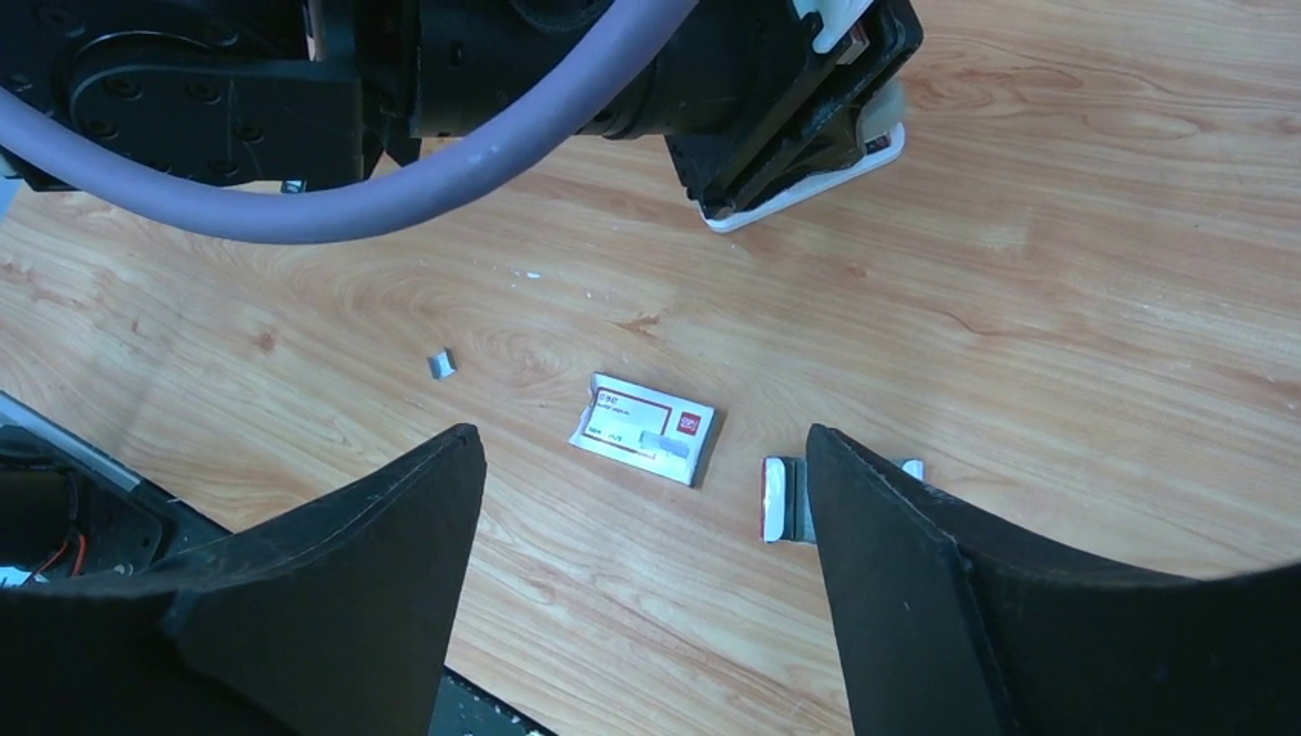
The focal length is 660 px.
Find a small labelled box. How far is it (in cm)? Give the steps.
Location: (643, 428)
Edges: (587, 409), (705, 448)
Span in pixels = √((705 − 587)² + (448 − 409)²) = 124 px
Real span ≈ 6.4 cm
Distance = focal length × real span / span in pixels = 660 × 6.4 / 124 = 34.1 cm
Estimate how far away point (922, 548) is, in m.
0.084
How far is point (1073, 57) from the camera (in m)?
0.309
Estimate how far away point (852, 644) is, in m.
0.114
